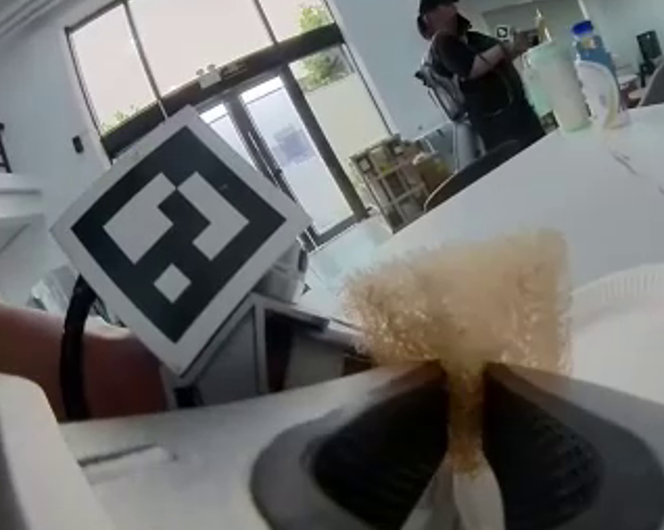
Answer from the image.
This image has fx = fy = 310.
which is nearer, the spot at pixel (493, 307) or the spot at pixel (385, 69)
the spot at pixel (493, 307)
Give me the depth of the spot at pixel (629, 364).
10.8 cm
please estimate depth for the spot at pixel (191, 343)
10.5 cm
